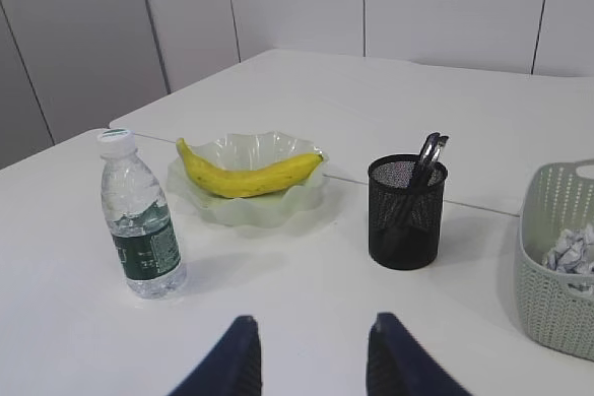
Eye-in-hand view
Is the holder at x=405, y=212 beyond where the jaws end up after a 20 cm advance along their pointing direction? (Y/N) Y
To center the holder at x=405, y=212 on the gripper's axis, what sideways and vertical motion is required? You'd move 104 mm to the right and 126 mm down.
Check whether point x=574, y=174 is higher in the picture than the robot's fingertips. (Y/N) Y.
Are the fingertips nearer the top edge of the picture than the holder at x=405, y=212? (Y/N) N.
